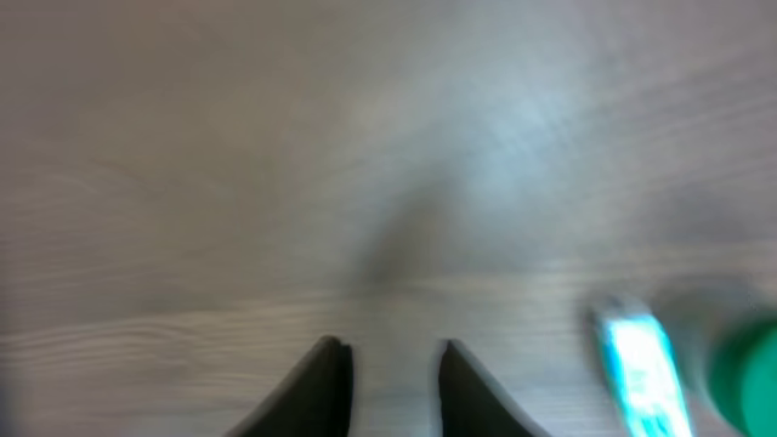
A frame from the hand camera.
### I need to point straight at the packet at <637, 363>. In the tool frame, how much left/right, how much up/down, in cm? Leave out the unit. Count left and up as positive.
[-13.1, -8.6]

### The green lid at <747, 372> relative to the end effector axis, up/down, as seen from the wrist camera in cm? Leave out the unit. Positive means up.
-5.7

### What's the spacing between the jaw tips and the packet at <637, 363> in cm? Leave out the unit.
17.6

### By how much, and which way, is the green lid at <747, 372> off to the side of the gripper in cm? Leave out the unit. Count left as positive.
-15.1

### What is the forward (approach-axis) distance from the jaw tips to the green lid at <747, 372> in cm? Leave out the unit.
4.9

